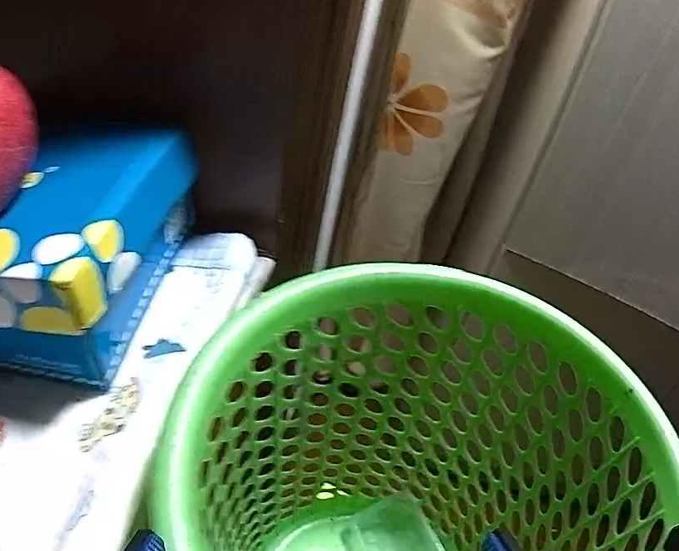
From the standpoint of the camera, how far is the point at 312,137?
0.33 meters

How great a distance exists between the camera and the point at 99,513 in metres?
0.19

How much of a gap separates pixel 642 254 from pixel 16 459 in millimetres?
618

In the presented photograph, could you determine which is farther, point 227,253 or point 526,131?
point 526,131

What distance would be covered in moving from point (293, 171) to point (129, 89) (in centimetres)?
12.5

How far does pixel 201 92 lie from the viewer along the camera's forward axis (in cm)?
30.1

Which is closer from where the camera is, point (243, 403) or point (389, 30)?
point (243, 403)

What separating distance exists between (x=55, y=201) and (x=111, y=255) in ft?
0.17

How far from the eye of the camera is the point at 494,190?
66.9 cm

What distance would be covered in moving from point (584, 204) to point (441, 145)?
0.615ft

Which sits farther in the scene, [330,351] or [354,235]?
[354,235]

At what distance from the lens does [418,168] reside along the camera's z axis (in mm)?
637

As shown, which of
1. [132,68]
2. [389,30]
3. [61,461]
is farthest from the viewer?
[389,30]

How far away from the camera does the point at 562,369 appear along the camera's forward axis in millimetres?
294

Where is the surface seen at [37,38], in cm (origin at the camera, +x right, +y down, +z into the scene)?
(-20.2, -18.3, 28.8)

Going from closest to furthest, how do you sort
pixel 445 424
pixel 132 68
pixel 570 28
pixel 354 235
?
pixel 132 68
pixel 445 424
pixel 570 28
pixel 354 235

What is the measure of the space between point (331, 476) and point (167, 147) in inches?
10.71

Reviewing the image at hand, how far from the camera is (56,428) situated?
22.8 cm

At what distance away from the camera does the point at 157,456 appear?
175 millimetres

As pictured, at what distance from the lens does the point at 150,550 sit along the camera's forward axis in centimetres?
9.5

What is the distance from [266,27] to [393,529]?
0.40 meters

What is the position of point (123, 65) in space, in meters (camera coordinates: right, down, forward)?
(-0.135, -0.146, 0.296)

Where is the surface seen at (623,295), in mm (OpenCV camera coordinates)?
(349, 6, 565)
